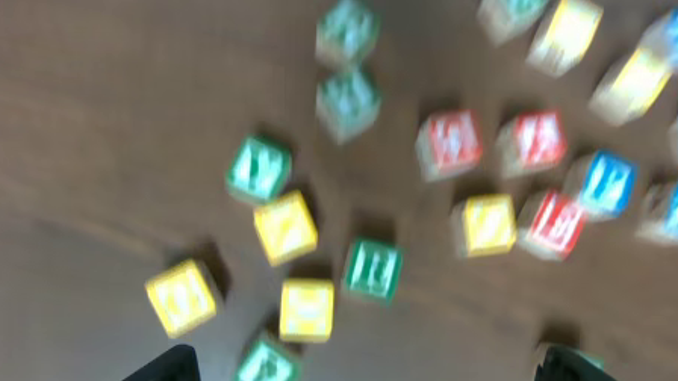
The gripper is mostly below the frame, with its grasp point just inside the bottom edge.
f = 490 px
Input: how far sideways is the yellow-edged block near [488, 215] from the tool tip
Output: Right by 7.6 cm
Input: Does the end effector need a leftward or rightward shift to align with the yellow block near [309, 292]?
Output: Left
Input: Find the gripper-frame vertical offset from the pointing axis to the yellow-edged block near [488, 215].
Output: Down by 7.1 cm
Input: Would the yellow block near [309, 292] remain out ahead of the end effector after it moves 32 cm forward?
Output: No
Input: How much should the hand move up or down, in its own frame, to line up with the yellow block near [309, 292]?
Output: Down by 10.1 cm
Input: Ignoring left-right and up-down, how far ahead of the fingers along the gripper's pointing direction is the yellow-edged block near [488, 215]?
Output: 19.9 cm
